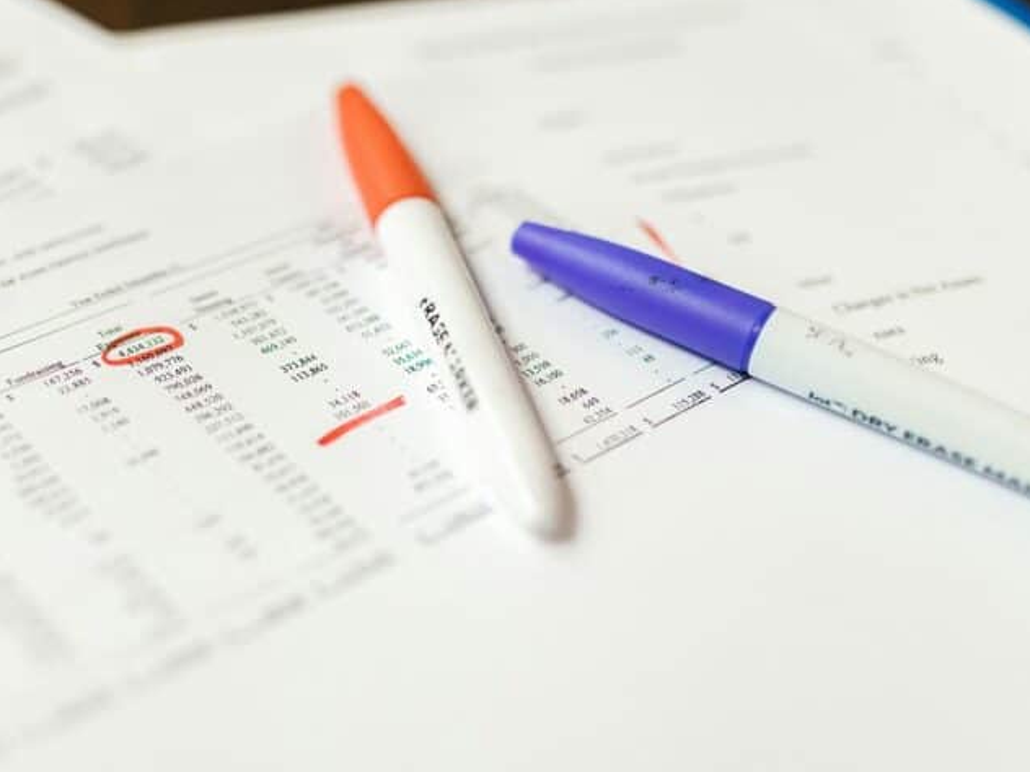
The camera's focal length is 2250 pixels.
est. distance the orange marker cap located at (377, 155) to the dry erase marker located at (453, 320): 5 cm
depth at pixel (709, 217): 42 cm
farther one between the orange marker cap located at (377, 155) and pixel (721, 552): the orange marker cap located at (377, 155)
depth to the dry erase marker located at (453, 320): 38 cm
